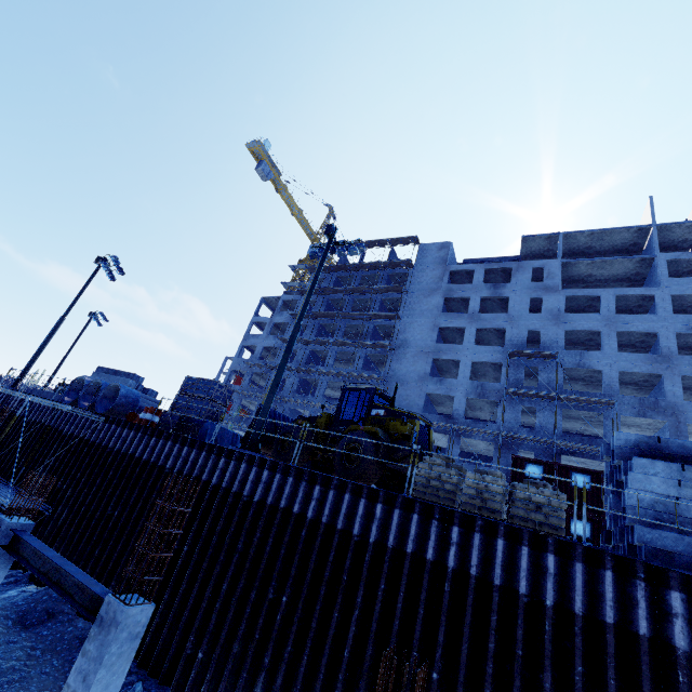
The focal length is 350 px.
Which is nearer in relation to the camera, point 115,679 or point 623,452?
point 115,679

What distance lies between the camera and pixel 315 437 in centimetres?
1531

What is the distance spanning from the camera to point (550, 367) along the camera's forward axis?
32.1 meters

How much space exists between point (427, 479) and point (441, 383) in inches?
1038

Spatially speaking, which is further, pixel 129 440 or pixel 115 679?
pixel 129 440

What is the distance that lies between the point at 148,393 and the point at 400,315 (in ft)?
91.0

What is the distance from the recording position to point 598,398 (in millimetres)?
27812

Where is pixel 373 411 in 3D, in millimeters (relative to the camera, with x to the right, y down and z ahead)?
(1159, 2749, 14539)

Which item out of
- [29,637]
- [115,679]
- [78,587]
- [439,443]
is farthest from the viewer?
[439,443]

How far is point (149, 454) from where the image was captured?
45.6ft

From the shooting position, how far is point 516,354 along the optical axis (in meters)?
33.1

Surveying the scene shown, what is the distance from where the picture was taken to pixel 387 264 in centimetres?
4538

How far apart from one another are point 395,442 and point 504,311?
33.8 m

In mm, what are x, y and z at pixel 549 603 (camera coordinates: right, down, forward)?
(4181, 5290, 7098)

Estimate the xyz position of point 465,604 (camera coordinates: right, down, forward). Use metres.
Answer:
(2.64, 5.73, 7.65)

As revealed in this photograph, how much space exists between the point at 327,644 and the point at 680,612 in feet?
23.8

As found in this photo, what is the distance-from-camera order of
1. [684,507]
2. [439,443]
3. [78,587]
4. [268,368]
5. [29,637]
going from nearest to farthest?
[78,587] < [684,507] < [29,637] < [439,443] < [268,368]

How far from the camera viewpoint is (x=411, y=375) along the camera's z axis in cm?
3738

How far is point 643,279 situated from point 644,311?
13.1 ft

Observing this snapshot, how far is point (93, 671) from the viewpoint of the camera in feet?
18.5

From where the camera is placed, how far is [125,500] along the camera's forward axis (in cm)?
1321

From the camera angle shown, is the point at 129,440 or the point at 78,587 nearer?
the point at 78,587

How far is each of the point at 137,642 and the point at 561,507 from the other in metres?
9.53
